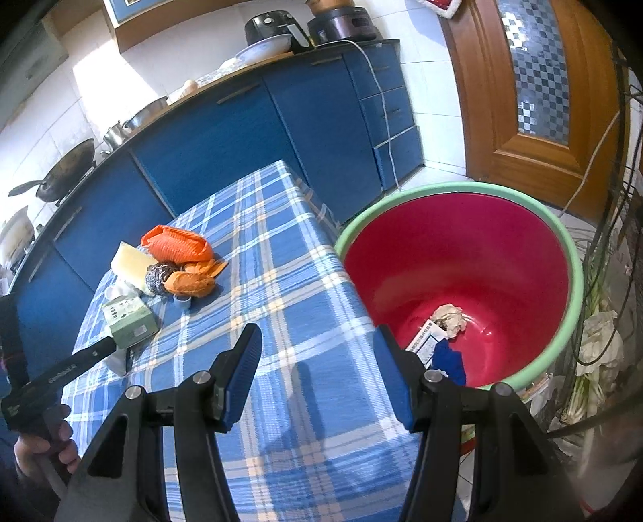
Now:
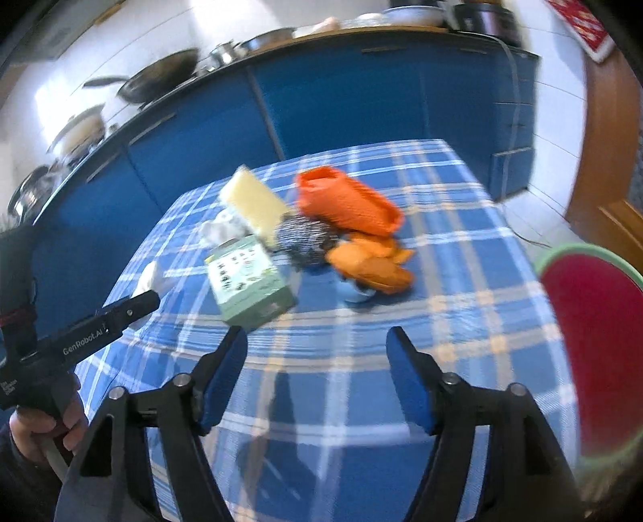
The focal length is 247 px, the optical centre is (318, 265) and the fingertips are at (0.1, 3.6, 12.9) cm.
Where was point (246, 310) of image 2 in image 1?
[120, 331]
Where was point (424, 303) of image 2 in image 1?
[228, 295]
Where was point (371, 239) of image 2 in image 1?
[196, 265]
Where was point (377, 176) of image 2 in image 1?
[222, 214]
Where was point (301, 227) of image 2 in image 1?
[153, 272]
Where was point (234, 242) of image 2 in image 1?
[124, 296]
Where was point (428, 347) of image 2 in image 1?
[226, 323]
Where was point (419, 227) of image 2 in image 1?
[236, 243]
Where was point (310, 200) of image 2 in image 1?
[152, 253]
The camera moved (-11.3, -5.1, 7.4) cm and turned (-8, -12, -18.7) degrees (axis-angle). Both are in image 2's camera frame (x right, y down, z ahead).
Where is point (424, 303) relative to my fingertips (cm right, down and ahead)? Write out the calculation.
Same point in image 1: (228, 295)
Lens distortion: too large to triangulate
Depth ≈ 16.2 cm
Right of the camera ≈ 7.5 cm
Down from the camera ≈ 2.7 cm
Offset = (right, down, depth) - fingertips = (7.5, 2.7, 16.2) - (0.1, 3.6, 12.9) = (7.4, -0.9, 3.3) cm
Is that point where the fingertips would close? no
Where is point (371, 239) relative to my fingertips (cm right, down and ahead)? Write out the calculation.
Same point in image 1: (196, 265)
Lens distortion: too large to triangulate
Depth ≈ 19.5 cm
Right of the camera = (x - centre x) * depth / focal length = (371 - 318) * 19.5 / 247 = 4.2 cm
Down from the camera = (y - centre y) * depth / focal length = (239 - 265) * 19.5 / 247 = -2.1 cm
Offset = (right, down, depth) - fingertips = (4.2, -2.1, 19.5) - (0.1, 3.6, 12.9) = (4.1, -5.7, 6.6) cm
Is that point where the fingertips would close? no
